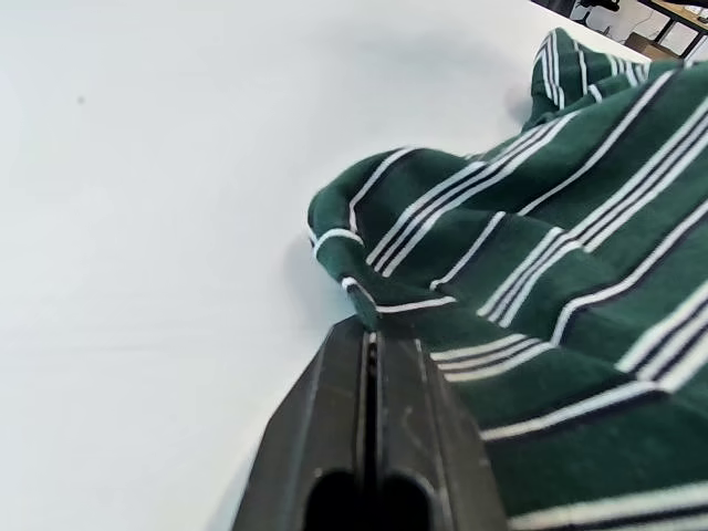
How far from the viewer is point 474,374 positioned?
0.273ft

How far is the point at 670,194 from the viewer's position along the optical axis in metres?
0.109

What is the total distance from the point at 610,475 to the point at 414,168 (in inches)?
3.82

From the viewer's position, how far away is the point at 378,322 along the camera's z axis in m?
0.077

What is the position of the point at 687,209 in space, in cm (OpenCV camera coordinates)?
(10.6, -2.6, 10.8)

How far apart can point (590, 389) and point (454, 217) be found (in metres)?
0.063

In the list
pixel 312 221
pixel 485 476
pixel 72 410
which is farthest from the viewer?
pixel 312 221

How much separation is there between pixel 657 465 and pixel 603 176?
0.312ft

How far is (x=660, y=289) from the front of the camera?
0.316 ft

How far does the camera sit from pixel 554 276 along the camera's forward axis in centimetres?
10.0

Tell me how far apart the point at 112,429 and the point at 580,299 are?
124mm

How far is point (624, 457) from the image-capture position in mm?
68

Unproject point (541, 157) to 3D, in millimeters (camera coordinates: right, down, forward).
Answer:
(64, -47, 121)

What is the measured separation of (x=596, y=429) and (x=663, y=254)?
6.5 cm

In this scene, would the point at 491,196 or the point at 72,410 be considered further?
the point at 491,196

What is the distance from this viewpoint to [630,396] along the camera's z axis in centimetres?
7.5

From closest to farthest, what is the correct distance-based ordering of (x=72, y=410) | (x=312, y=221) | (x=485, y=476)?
(x=485, y=476) → (x=72, y=410) → (x=312, y=221)

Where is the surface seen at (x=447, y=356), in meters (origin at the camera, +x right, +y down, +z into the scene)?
(0.022, 0.017, 0.087)

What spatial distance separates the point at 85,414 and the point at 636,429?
0.122 metres

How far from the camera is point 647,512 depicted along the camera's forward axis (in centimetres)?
6.2

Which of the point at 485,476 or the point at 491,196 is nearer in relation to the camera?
the point at 485,476

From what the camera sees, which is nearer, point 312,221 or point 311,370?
point 311,370

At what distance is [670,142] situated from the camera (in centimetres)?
11.2
